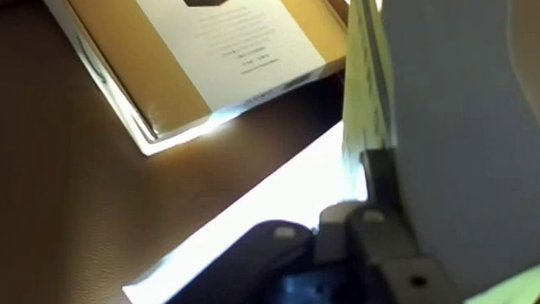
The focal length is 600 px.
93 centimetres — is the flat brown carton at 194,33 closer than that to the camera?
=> yes
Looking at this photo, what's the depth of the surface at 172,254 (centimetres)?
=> I'd say 40.6 centimetres.
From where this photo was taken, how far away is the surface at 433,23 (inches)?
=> Roughly 5.6 inches from the viewpoint.
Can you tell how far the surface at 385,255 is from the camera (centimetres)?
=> Roughly 10.8 centimetres.
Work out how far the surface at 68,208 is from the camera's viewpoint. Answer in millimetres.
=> That's 421 millimetres.
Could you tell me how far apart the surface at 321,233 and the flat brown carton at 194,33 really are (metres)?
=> The distance is about 0.383 metres.
